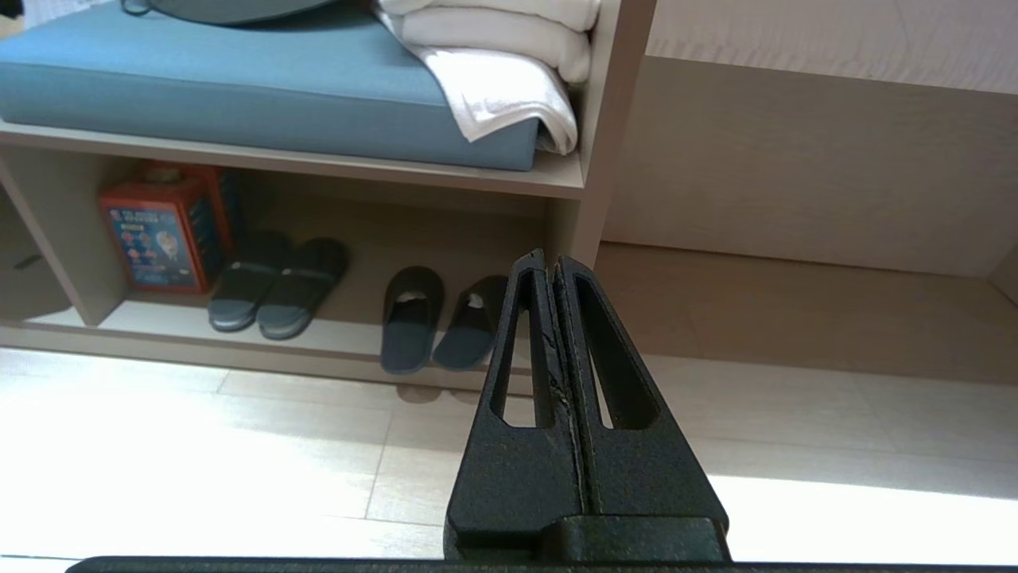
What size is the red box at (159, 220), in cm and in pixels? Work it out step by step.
Physical span ≈ 20.1 cm
Endpoints: (151, 183), (175, 291)
Apparent span = √((175 - 151)² + (291 - 183)²) = 111 px
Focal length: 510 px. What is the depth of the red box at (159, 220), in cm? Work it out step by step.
Distance = focal length · physical span / apparent span = 510 · 20.1 / 111 = 92.4 cm
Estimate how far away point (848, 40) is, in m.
0.565
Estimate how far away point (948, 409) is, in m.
1.013
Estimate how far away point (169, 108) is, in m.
0.657
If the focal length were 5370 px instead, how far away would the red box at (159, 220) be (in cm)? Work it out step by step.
Distance = focal length · physical span / apparent span = 5370 · 20.1 / 111 = 972.4 cm
